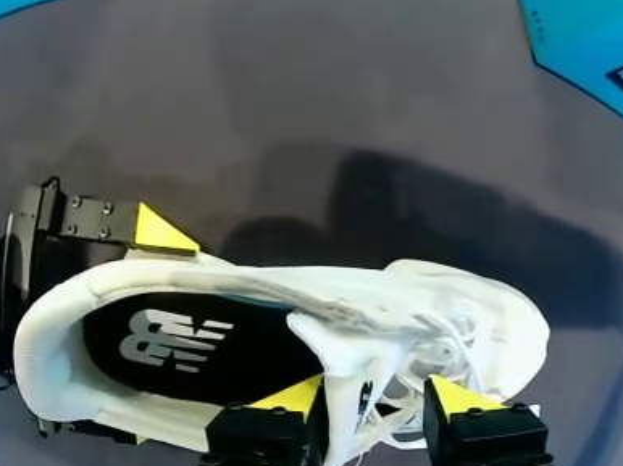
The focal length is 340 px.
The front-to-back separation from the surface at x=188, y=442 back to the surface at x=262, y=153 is 9.5 cm.
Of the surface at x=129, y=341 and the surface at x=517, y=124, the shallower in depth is the surface at x=129, y=341.
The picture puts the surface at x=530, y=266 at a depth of 24.1 cm.
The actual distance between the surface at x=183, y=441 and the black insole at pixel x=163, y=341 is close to 5.3 cm.
